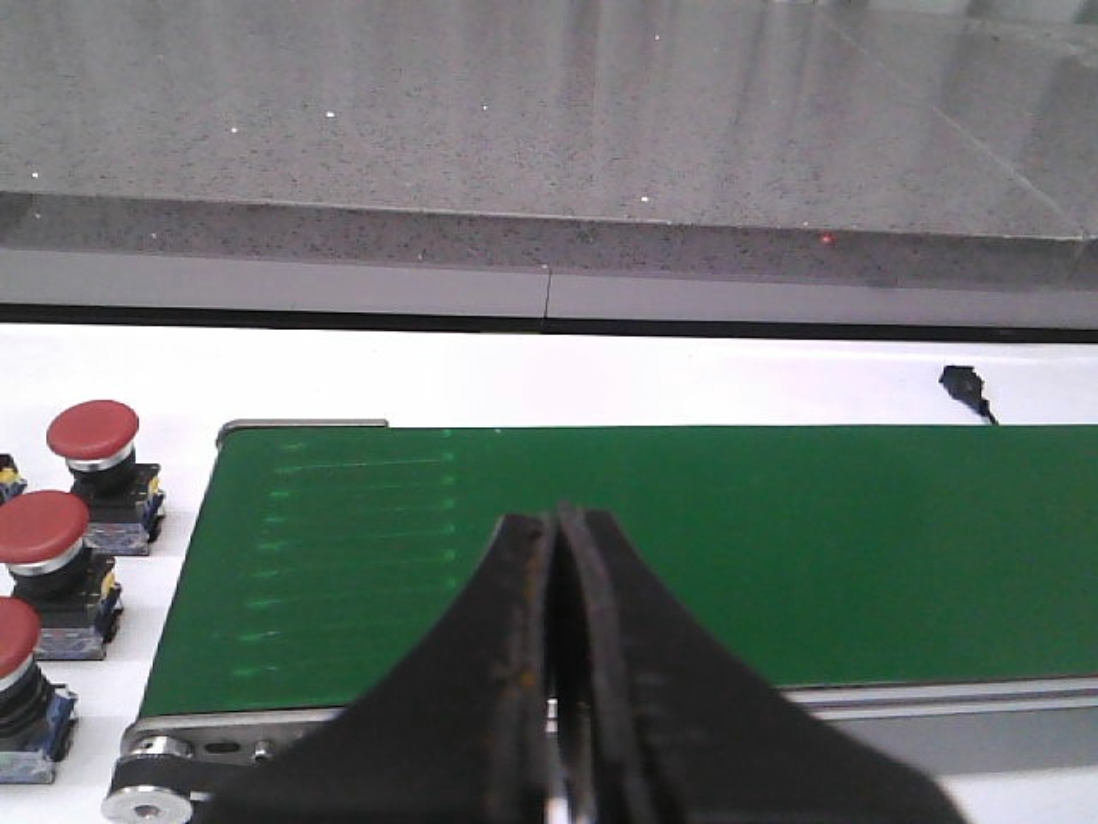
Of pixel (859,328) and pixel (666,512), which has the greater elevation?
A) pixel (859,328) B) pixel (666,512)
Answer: B
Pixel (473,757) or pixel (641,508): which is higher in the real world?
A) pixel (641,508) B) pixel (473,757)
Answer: B
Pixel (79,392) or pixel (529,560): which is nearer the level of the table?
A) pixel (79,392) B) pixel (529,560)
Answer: A
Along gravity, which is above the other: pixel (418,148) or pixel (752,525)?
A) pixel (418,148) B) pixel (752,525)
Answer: A
